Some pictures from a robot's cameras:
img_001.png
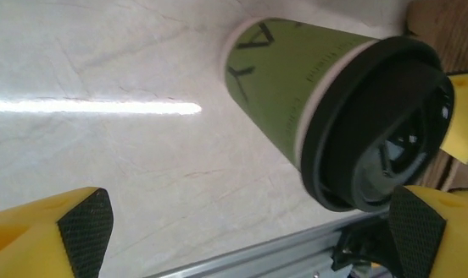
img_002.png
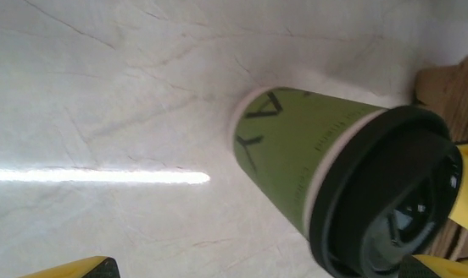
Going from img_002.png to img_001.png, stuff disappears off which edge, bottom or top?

top

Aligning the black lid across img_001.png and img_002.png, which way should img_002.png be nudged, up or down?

up

